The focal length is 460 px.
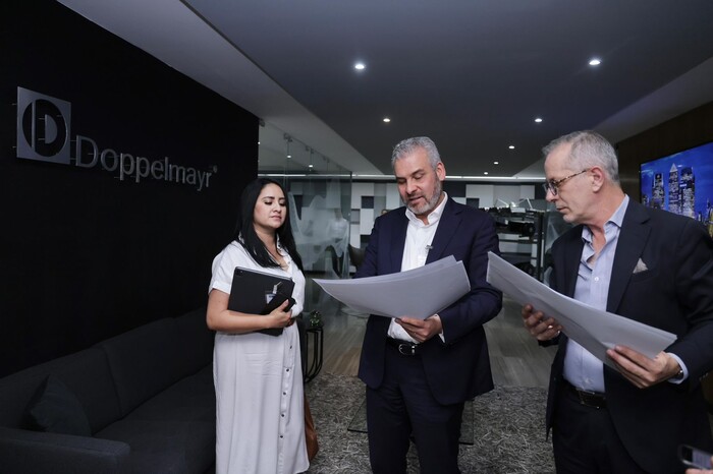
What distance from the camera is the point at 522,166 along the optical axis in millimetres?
10180

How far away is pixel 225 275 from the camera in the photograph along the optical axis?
213 centimetres

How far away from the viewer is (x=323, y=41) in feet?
10.7

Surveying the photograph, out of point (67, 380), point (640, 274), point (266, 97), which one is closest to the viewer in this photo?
point (640, 274)

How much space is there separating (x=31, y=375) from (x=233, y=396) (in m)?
1.10

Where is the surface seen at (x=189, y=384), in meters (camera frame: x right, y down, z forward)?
(-1.21, 1.08, 3.32)

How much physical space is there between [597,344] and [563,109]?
4.57 m

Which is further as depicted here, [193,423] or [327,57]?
[327,57]

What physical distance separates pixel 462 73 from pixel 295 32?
5.15 ft

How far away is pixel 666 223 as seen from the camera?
1.33m

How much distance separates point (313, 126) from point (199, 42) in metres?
3.13

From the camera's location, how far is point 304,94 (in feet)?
15.2

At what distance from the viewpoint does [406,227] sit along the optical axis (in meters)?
1.92

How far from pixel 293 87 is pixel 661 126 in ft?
15.4

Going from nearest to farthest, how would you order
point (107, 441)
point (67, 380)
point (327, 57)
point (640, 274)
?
point (640, 274), point (107, 441), point (67, 380), point (327, 57)

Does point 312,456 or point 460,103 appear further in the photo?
point 460,103

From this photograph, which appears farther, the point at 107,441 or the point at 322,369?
the point at 322,369

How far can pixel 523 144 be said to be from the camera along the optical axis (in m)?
7.41

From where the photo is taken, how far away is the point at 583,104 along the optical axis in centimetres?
487

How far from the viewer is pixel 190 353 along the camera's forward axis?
12.0 feet

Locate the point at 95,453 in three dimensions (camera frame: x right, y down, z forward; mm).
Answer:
(-1031, 854, 1802)

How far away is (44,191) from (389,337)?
2.15m

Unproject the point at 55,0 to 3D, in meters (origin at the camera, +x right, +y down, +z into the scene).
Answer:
(-1.74, -1.37, 2.64)
